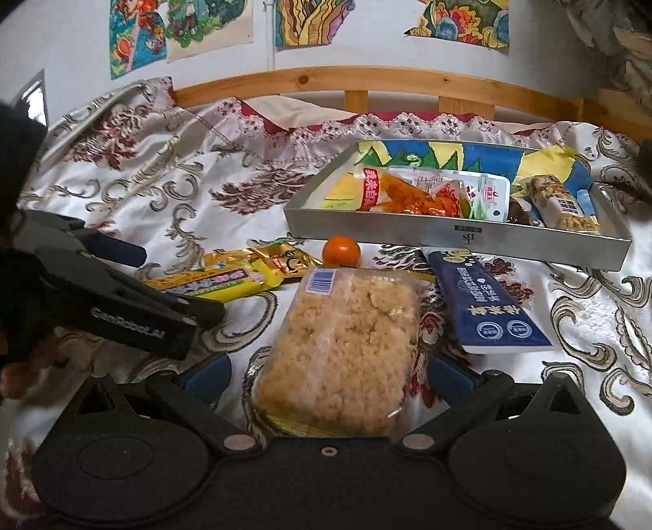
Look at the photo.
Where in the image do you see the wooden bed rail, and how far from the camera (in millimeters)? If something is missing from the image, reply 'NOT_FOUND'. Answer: (366, 85), 508 mm
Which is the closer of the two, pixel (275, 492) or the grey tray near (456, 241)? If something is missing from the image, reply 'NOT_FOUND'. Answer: Pixel (275, 492).
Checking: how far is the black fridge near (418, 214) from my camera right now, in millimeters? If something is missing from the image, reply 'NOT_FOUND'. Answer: NOT_FOUND
